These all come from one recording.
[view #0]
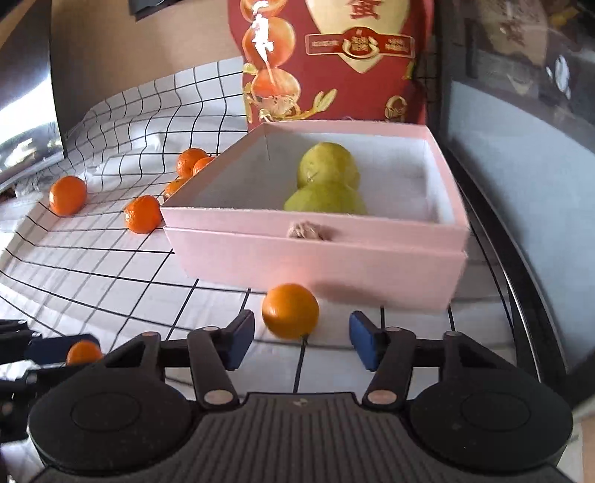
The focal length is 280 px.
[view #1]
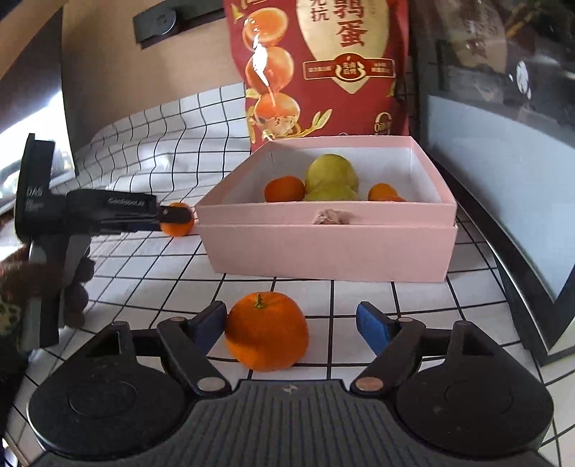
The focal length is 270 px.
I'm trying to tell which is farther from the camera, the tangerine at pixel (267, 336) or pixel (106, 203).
That's pixel (106, 203).
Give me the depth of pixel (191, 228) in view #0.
Around 17.7 centimetres.
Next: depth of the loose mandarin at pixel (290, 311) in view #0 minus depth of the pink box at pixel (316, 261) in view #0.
Estimated -3.0 centimetres.
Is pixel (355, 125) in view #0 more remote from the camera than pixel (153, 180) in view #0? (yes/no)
no
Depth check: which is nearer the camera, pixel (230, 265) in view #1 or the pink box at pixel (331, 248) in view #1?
The pink box at pixel (331, 248) in view #1 is closer.
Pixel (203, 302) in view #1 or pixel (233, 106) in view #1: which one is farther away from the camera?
Farther: pixel (233, 106) in view #1
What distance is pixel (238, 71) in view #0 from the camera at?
The camera is 37.5 centimetres from pixel (238, 71) in view #0.
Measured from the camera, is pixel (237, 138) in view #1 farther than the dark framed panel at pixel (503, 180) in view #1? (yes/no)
yes
